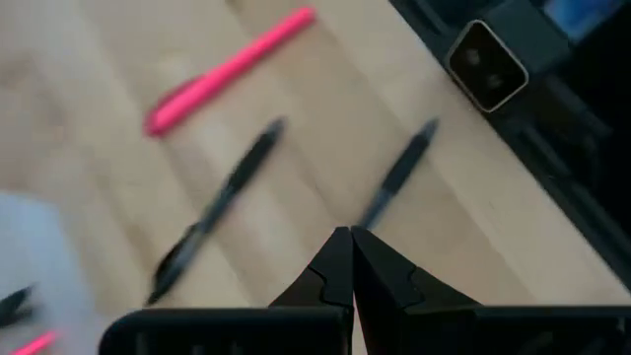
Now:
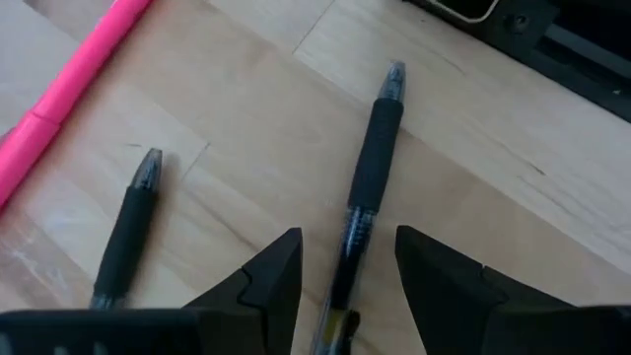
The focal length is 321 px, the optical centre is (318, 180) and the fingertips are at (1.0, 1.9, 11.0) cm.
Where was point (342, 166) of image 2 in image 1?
[382, 166]
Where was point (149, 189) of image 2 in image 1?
[273, 137]
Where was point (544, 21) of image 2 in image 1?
[526, 123]
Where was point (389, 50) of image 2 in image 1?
[433, 108]
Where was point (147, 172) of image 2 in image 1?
[273, 127]
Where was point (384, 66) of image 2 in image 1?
[426, 115]
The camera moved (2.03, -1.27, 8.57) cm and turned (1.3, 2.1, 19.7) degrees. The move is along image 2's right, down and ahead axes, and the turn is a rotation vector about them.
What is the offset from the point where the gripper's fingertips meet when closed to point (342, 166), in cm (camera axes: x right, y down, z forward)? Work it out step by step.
In image 1: (382, 166)
Lens distortion: small
Without the rotation = (382, 166) rotated by (-1.3, -2.1, -19.7) degrees = (363, 155)
Parallax in x = 363 - 342 = 21 px
Pixels from centre = 363 - 318 = 45 px
Depth = (focal length * move right - pixels from centre * move ahead) / parallax = (321 * 2.03 - 45 * 8.57) / 21 = (651.63 - 385.65) / 21 = 265.98 / 21 = 12.7 cm
Right of the camera = (x - centre x) * depth / focal length = (342 - 318) * 12.7 / 321 = 0.9 cm
Down from the camera = (y - centre y) * depth / focal length = (166 - 180) * 12.7 / 321 = -0.6 cm
From the fingertips = (right, down, depth) - fingertips = (0.9, -0.6, 12.7) - (1.0, 1.9, 11.0) = (-0.1, -2.5, 1.7) cm
Would closing now pinch that exact spot? no
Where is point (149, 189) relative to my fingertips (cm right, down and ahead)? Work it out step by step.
In image 1: (273, 137)
Lens distortion: small
Without the rotation = (273, 137) rotated by (-1.3, -2.1, -19.7) degrees = (251, 164)
Parallax in x = 251 - 149 = 102 px
Pixels from centre = 251 - 318 = -67 px
Depth = (focal length * move right - pixels from centre * move ahead) / parallax = (321 * 2.03 - (-67) * 8.57) / 102 = (651.63 - (-574.19)) / 102 = 1225.82 / 102 = 12.0 cm
Right of the camera = (x - centre x) * depth / focal length = (149 - 318) * 12.0 / 321 = -6.3 cm
Down from the camera = (y - centre y) * depth / focal length = (189 - 180) * 12.0 / 321 = 0.3 cm
From the fingertips = (right, down, depth) - fingertips = (-6.3, 0.3, 12.0) - (1.0, 1.9, 11.0) = (-7.3, -1.6, 1.0) cm
Would closing now pinch that exact spot? no
